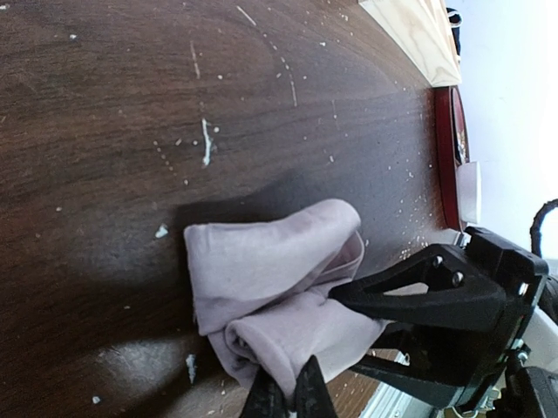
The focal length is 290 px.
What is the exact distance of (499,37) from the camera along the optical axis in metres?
0.53

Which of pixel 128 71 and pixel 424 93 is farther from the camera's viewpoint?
pixel 424 93

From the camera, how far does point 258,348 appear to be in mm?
80

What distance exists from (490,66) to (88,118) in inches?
34.07

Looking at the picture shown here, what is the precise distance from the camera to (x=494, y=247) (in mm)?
123

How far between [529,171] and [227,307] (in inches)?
32.97

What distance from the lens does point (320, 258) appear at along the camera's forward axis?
0.376 feet

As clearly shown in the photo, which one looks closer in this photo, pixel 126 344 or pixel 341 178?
pixel 126 344

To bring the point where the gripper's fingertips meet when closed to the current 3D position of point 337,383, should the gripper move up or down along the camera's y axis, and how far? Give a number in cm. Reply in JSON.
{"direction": "down", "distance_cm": 6.1}

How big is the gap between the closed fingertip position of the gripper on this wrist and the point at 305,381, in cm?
2.1

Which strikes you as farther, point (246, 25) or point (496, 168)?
point (496, 168)

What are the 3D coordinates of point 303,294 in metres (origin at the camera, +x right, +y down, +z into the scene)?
(0.006, 0.030, 0.111)

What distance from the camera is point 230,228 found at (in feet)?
0.31

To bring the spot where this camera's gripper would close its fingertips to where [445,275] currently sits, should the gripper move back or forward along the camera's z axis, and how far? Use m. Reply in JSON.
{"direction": "forward", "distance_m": 0.035}

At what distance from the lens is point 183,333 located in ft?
0.29

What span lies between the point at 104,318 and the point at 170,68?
0.263 ft

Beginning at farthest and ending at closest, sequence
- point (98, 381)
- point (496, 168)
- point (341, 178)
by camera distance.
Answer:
point (496, 168) → point (341, 178) → point (98, 381)

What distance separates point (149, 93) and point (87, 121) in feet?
0.07

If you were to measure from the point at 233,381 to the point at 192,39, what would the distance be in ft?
0.44

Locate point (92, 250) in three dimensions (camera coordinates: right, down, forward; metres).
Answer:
(-0.053, 0.009, 0.068)

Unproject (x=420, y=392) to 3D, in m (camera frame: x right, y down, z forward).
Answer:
(0.069, 0.090, 0.123)

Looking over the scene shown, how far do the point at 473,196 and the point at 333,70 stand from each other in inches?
14.73

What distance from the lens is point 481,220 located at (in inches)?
27.68

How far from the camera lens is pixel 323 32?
15.2 centimetres

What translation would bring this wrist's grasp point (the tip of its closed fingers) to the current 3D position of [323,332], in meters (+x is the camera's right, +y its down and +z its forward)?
(0.012, -0.013, 0.002)

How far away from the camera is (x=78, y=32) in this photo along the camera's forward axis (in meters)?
0.06

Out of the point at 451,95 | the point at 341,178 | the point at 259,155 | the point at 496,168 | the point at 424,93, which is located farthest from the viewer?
the point at 496,168
